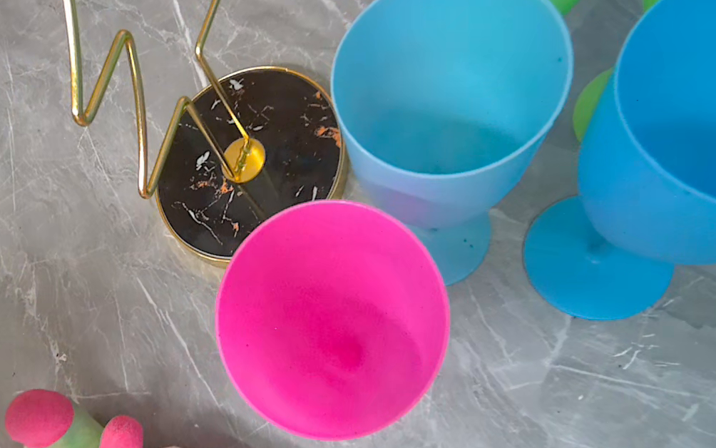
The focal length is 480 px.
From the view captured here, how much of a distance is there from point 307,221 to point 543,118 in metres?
0.09

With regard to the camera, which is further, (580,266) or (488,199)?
(580,266)

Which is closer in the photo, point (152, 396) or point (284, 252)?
point (284, 252)

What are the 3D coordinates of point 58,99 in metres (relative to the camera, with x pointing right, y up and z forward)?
(-0.301, 0.121, 0.443)

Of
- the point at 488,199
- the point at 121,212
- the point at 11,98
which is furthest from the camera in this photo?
the point at 11,98

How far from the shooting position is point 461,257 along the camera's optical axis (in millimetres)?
346

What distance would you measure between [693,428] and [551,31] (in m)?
0.22

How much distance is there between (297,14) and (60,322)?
0.32 meters

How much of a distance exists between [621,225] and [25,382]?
416 mm

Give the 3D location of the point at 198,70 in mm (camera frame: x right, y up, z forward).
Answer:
(-145, 131, 431)

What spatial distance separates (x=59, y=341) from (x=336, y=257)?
0.29 m

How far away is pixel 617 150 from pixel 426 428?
0.19 metres

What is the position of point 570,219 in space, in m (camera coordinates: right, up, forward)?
(0.125, -0.001, 0.349)

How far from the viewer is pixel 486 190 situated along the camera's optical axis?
0.21 m

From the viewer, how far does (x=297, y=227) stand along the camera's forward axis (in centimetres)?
19.7

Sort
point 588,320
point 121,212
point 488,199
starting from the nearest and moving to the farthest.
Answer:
1. point 488,199
2. point 588,320
3. point 121,212

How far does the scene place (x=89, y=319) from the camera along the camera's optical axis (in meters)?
0.36

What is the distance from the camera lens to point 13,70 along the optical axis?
1.525 ft

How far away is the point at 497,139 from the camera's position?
27.1cm

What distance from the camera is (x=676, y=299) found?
0.33 metres

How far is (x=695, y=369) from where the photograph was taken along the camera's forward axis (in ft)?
1.04

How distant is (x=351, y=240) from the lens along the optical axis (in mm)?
209
